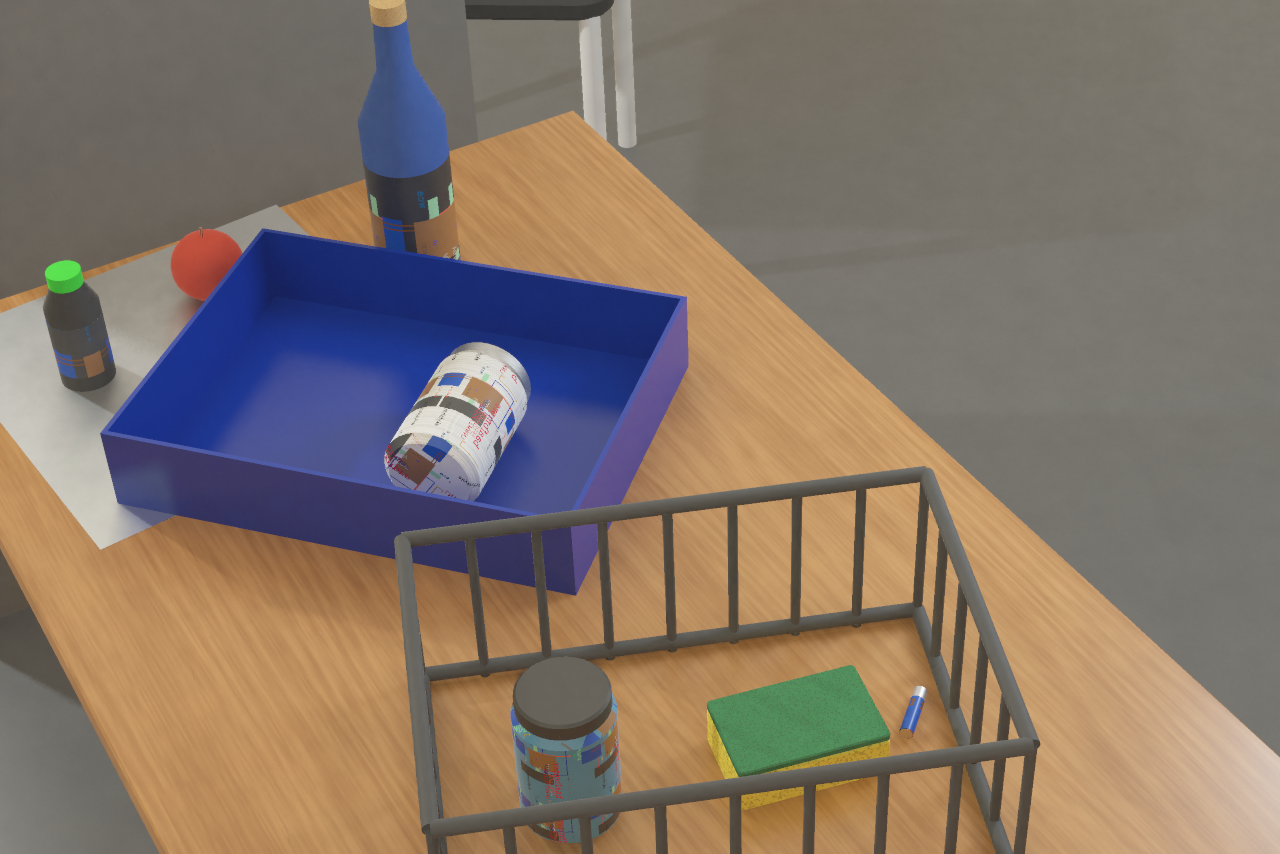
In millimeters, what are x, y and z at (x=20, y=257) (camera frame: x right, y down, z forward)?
(-662, -181, 2323)

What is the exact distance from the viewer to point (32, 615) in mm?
2577

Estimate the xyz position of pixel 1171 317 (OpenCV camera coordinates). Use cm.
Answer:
(72.0, -14.8, 294.6)

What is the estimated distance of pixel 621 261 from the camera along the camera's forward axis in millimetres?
2030

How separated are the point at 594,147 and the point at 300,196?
1.442 feet

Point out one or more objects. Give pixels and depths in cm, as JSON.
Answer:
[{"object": "sponge", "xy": [796, 729], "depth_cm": 151.7}]

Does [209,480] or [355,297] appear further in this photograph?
[355,297]

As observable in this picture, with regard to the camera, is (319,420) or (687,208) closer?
(319,420)

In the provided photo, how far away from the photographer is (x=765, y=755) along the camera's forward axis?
1.500 metres

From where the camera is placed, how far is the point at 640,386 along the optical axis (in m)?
1.764

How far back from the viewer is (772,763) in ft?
4.901

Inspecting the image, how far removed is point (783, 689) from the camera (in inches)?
60.90

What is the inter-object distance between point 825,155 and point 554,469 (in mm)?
1594

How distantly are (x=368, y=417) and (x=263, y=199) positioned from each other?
0.659m

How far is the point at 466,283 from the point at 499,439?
0.216 meters

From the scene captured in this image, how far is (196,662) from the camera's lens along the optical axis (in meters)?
1.645

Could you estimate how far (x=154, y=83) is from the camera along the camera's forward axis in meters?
2.290

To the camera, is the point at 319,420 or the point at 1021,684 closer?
the point at 1021,684
